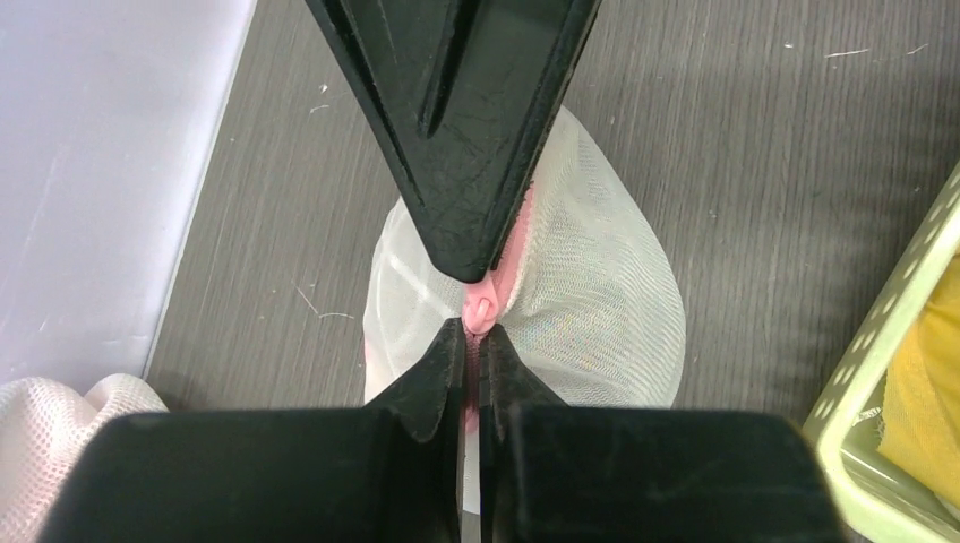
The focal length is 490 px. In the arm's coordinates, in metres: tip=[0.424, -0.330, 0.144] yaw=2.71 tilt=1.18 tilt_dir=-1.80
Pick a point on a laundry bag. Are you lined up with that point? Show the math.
Laundry bag: at (577, 293)
Where the gripper would land if lowered vertically: (575, 363)
Error right in the picture ≈ 0.028 m
Error up in the picture ≈ 0.014 m
Picture right, in the arm's axes = (cos(yaw), sin(yaw)) = (cos(2.71), sin(2.71)) = (-0.908, 0.418)
Picture up, in the arm's axes = (-sin(yaw), cos(yaw)) = (-0.418, -0.908)
Move = error right * picture right + error up * picture up = 0.028 * (-0.908, 0.418) + 0.014 * (-0.418, -0.908) = (-0.031, -0.001) m
New position = tip + move = (0.424, -0.330) + (-0.031, -0.001) = (0.393, -0.331) m
Distance to move = sqrt((-0.031)^2 + (-0.001)^2) = 0.031 m
Lined up (within 0.02 m)? 0.031 >= 0.02, so no
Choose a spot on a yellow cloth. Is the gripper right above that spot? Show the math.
Yellow cloth: at (922, 401)
Where the gripper would land if lowered vertically: (575, 363)
Error right in the picture ≈ 0.135 m
Error up in the picture ≈ -0.020 m
Picture right, in the arm's axes = (cos(yaw), sin(yaw)) = (cos(2.71), sin(2.71)) = (-0.908, 0.418)
Picture up, in the arm's axes = (-sin(yaw), cos(yaw)) = (-0.418, -0.908)
Move = error right * picture right + error up * picture up = 0.135 * (-0.908, 0.418) + (-0.020) * (-0.418, -0.908) = (-0.114, 0.075) m
New position = tip + move = (0.424, -0.330) + (-0.114, 0.075) = (0.310, -0.255) m
Distance to move = sqrt((-0.114)^2 + 0.075^2) = 0.136 m
Lined up (within 0.02 m)? 0.136 >= 0.02, so no
